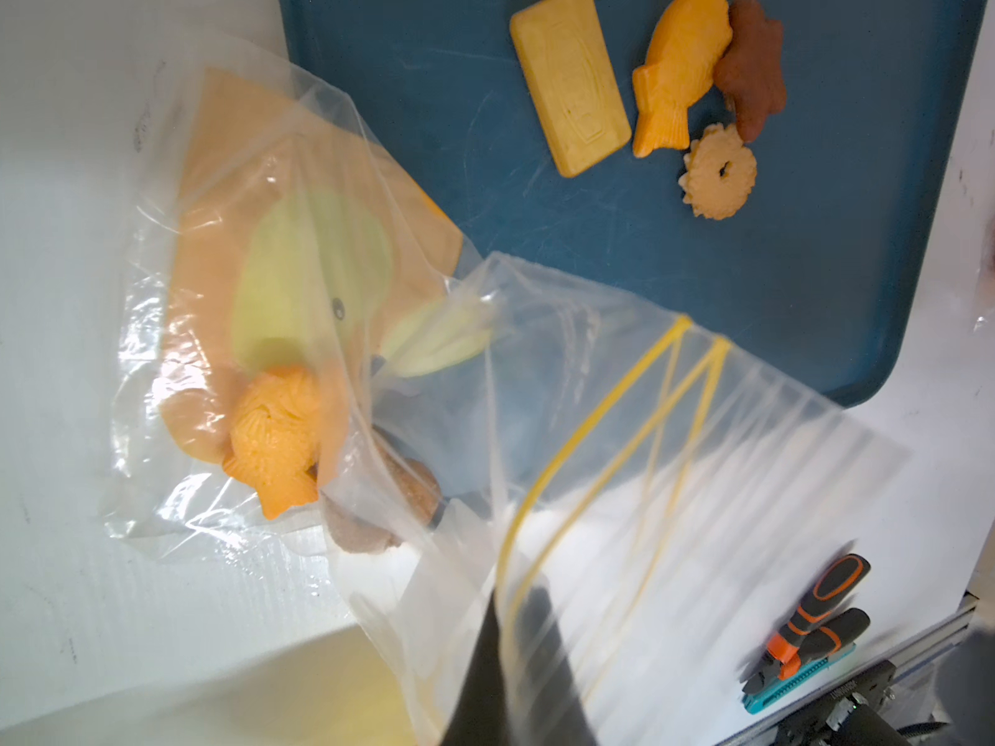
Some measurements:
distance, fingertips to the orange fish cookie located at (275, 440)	11.0 cm.
